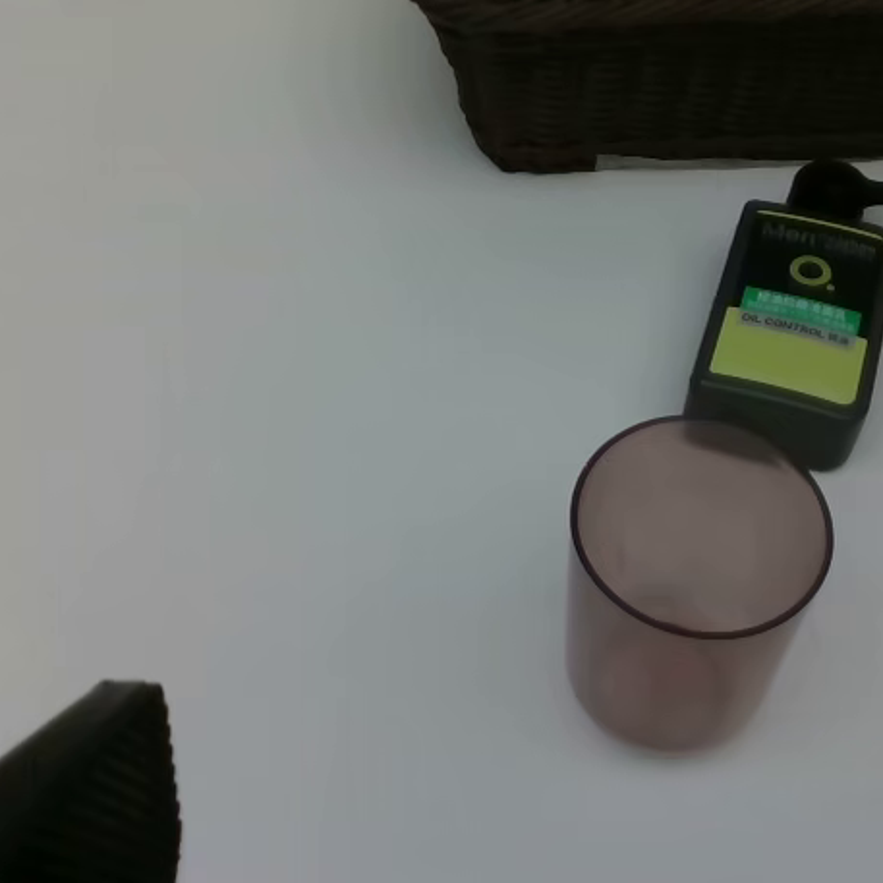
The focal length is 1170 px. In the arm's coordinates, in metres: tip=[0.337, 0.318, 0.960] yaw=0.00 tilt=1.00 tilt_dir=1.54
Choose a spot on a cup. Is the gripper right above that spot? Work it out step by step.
Cup: pixel (698, 586)
Going straight down, the gripper lands: below the picture
Error right in the picture ~ 0.067 m
Error up in the picture ~ 0.129 m
Picture right, in the arm's axes = (cos(yaw), sin(yaw)) = (cos(0.00), sin(0.00)) = (1.000, 0.000)
Picture up, in the arm's axes = (-sin(yaw), cos(yaw)) = (0.000, 1.000)
Move = error right * picture right + error up * picture up = 0.067 * (1.000, 0.000) + 0.129 * (0.000, 1.000) = (0.067, 0.129) m
New position = tip + move = (0.337, 0.318) + (0.067, 0.129) = (0.404, 0.447) m
Length of the move = sqrt(0.067**2 + 0.129**2) = 0.145 m
Lined up (within 0.02 m)? 0.145 >= 0.02, so no
